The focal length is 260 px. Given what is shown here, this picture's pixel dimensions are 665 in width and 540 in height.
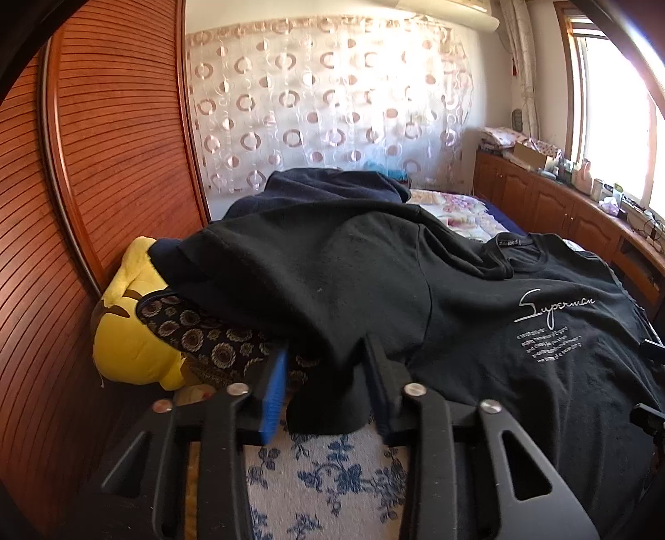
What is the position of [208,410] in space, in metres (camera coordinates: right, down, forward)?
(-0.036, 0.039, 0.064)

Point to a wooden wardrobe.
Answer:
(104,166)

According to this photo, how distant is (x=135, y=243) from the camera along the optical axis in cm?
46.2

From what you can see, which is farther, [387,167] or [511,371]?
[387,167]

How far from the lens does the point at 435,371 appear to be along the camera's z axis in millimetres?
186

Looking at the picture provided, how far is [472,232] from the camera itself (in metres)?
0.950

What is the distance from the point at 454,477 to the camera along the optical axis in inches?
1.55

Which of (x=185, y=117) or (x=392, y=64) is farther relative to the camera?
(x=392, y=64)

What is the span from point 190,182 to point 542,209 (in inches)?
76.58

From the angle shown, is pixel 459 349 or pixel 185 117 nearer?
pixel 459 349

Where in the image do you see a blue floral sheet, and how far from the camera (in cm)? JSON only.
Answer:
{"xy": [324, 470], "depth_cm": 14.2}

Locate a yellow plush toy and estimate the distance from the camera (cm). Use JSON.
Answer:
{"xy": [129, 332], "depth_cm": 35.5}

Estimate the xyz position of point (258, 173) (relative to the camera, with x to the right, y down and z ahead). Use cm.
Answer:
(-52.7, -80.7, 179.9)

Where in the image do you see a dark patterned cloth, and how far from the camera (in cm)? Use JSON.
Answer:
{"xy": [208, 337], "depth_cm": 14.5}

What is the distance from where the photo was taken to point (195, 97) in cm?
136.5

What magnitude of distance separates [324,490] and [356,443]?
4.4 cm

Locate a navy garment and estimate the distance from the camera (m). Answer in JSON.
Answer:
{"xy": [324, 187], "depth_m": 0.260}

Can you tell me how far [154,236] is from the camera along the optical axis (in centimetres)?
65.1

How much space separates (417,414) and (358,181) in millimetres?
267

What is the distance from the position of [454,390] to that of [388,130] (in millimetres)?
1934

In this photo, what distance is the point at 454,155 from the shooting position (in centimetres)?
172.2

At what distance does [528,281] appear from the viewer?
25.7 cm
